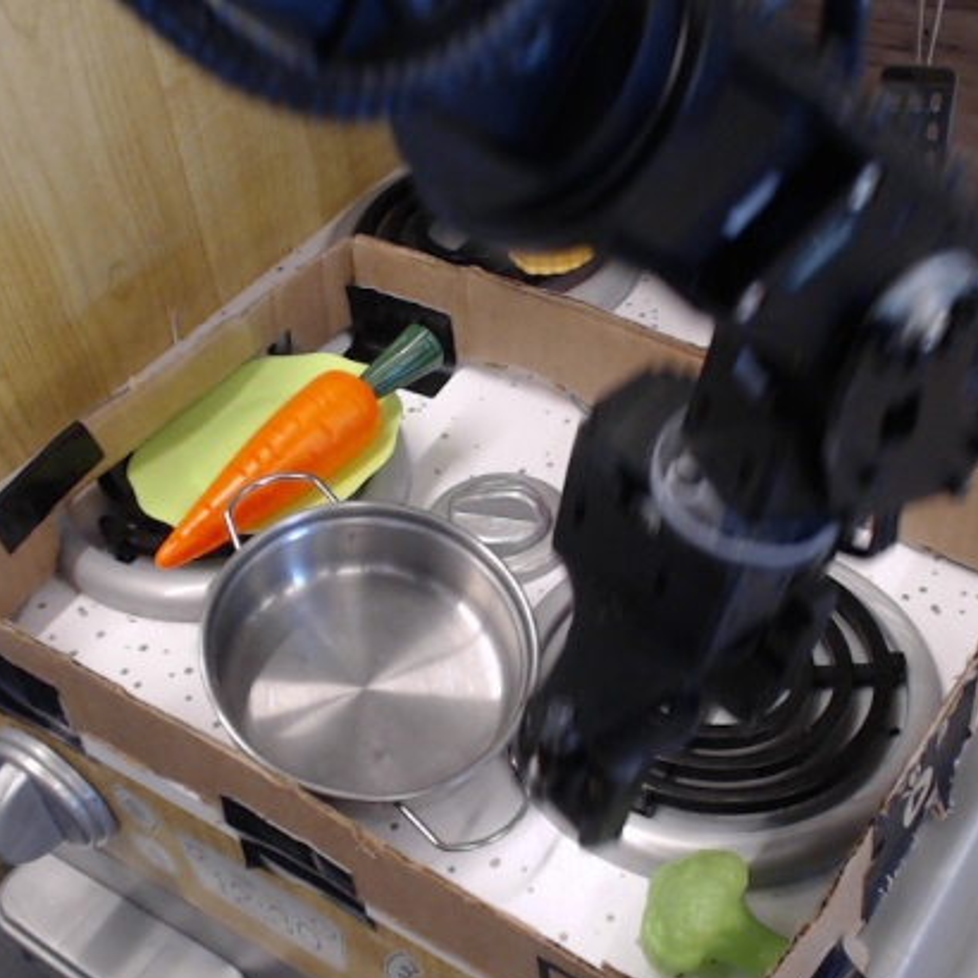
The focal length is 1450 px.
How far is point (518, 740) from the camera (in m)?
0.328
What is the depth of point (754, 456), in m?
0.261
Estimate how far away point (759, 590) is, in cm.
29.8
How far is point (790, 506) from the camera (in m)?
0.269
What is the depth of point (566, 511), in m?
0.315
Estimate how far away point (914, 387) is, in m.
0.237
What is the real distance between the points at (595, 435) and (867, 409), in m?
0.071
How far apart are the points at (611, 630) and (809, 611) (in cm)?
5.7
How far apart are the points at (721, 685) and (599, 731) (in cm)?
8.9
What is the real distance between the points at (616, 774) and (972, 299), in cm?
13.1
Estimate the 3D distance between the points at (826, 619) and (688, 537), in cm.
8.5
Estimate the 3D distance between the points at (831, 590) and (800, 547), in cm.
7.5
